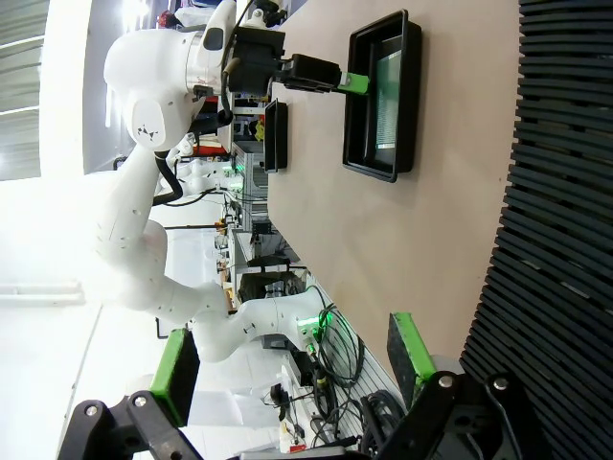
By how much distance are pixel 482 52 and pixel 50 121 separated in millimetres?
4480

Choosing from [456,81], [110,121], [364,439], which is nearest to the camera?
[456,81]

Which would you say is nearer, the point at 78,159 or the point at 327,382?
the point at 327,382

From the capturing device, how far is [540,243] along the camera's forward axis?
20.3 centimetres

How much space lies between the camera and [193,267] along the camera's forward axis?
259.7 centimetres

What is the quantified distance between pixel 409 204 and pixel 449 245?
79 mm

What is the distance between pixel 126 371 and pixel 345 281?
3419 mm

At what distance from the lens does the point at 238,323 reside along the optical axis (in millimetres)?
950

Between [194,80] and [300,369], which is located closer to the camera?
[194,80]

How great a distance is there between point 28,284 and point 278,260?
372.8 centimetres

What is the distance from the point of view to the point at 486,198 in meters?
0.268

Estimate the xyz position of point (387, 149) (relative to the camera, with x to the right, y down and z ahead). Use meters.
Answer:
(0.097, -0.107, 0.413)

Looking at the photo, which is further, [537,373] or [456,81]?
[456,81]

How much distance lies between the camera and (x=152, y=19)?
6007 millimetres

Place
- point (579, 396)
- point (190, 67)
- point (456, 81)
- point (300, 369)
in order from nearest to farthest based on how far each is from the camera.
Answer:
point (579, 396), point (456, 81), point (190, 67), point (300, 369)

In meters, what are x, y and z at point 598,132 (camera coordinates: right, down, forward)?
(0.174, -0.063, 0.149)

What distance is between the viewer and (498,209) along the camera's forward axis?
0.836ft

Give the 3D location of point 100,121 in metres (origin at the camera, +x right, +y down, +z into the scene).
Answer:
(-2.889, -1.604, 4.027)

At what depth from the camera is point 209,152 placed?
13.818ft

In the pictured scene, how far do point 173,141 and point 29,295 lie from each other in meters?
5.005

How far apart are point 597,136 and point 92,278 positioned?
194.79 inches

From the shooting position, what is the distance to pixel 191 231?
2.822 meters

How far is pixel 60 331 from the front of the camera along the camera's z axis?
3417mm
